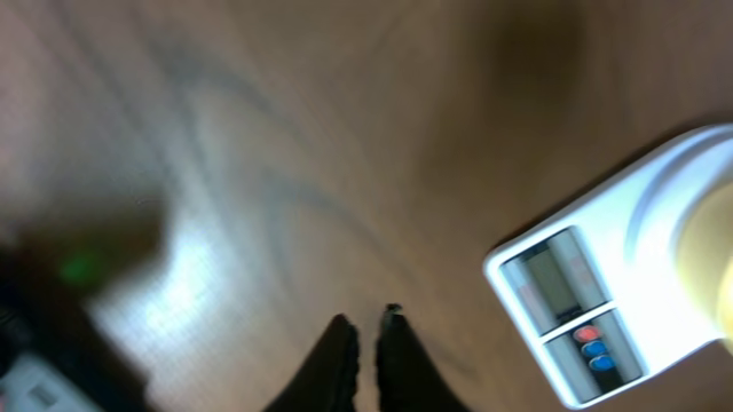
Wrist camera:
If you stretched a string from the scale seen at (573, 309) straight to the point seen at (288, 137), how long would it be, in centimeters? 22.4
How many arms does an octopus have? Eight arms
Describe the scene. A white digital scale with a small display and red and blue buttons sits on a shiny brown wooden surface, with something pale yellow on top of it at the right edge. Dark gripper tips poke in at the bottom. A blurry dark object and a grey one are in the lower left corner.
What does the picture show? A blurry close view of a brown wooden surface with a white digital scale on the right and dark gripper tips at the bottom.
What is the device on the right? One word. Scale
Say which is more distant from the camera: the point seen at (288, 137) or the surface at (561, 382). surface at (561, 382)
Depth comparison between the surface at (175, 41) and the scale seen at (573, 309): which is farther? scale seen at (573, 309)
